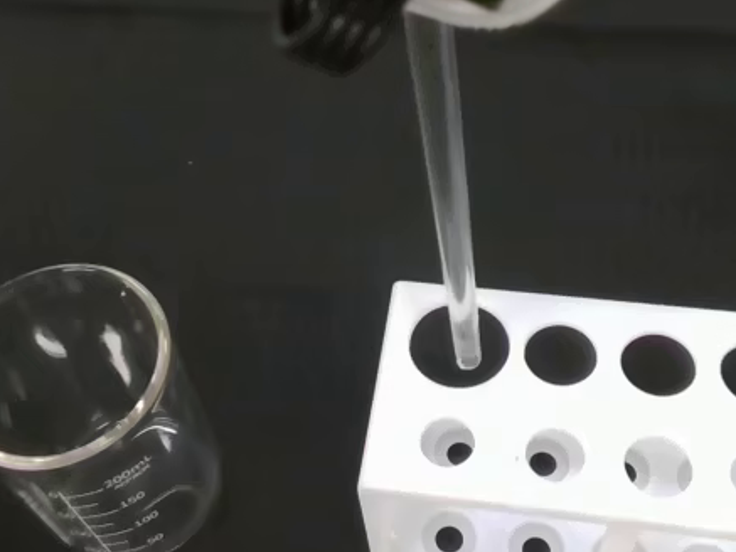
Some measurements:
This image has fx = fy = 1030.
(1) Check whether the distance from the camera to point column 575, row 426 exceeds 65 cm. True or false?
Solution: false
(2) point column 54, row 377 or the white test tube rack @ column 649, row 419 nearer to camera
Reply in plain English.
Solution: The white test tube rack @ column 649, row 419.
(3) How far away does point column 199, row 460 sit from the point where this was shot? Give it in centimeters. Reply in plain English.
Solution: It's roughly 35.7 cm from the lens.
